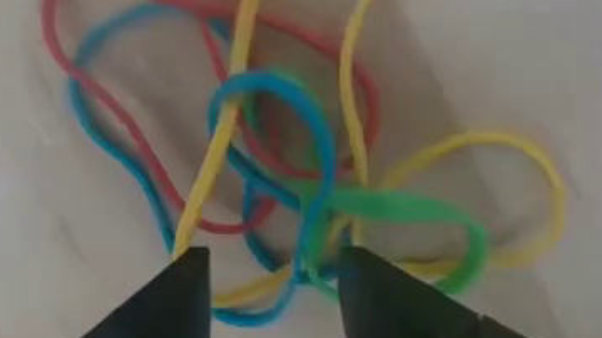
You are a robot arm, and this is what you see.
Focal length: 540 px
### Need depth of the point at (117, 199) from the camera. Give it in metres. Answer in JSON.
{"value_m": 0.13}

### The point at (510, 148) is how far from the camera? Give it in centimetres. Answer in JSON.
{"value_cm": 12}

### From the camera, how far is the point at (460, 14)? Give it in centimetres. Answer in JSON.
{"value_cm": 11}

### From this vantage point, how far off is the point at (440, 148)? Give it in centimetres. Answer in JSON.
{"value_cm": 12}

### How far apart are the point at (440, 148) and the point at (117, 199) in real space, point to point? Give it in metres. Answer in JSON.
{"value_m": 0.08}

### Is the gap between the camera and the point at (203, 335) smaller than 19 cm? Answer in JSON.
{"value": true}

